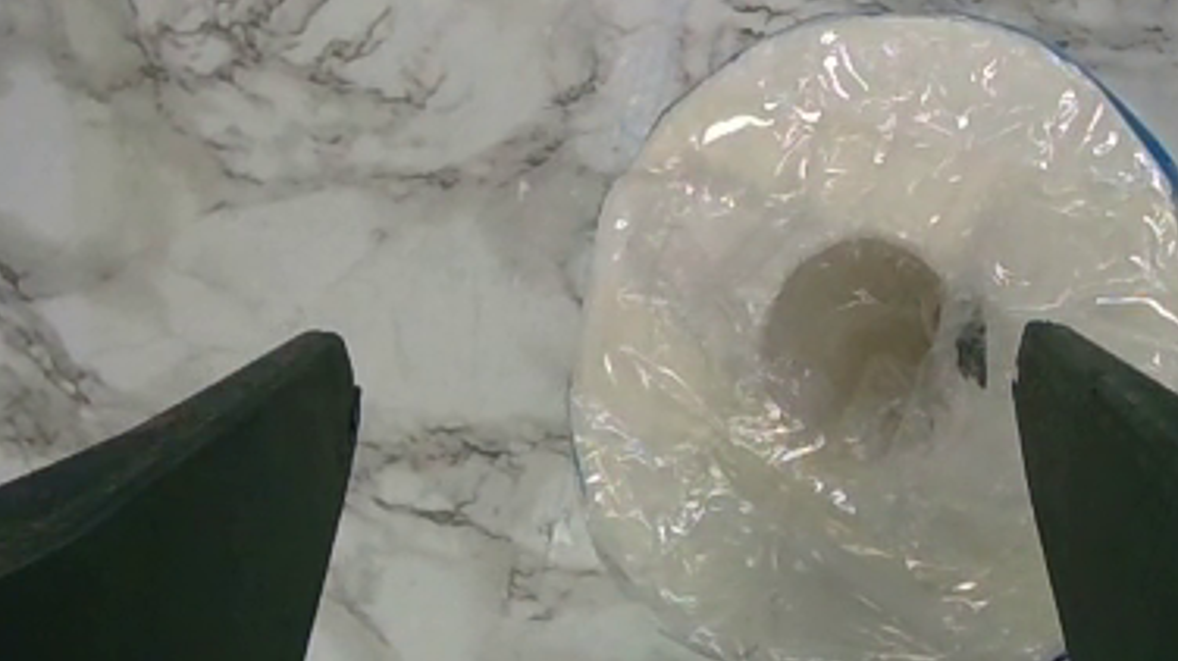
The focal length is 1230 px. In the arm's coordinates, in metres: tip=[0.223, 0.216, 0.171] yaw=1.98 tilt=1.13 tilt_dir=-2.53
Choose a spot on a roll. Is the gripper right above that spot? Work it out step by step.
Roll: pixel (834, 239)
Spot straight below the gripper: (826, 384)
Gap right in the image ≈ 0.002 m
Gap up in the image ≈ 0.023 m
Image right, in the arm's axes = (cos(yaw), sin(yaw)) = (cos(1.98), sin(1.98)) = (-0.398, 0.917)
Image up, in the arm's axes = (-sin(yaw), cos(yaw)) = (-0.917, -0.398)
Move = gap right · image right + gap up · image up = 0.002 · (-0.398, 0.917) + 0.023 · (-0.917, -0.398) = (-0.022, -0.007) m
New position = tip + move = (0.223, 0.216) + (-0.022, -0.007) = (0.201, 0.209) m
Length of the move = √((-0.022)² + (-0.007)²) = 0.023 m
Lined up (within 0.02 m)? 0.023 ≥ 0.02, so no
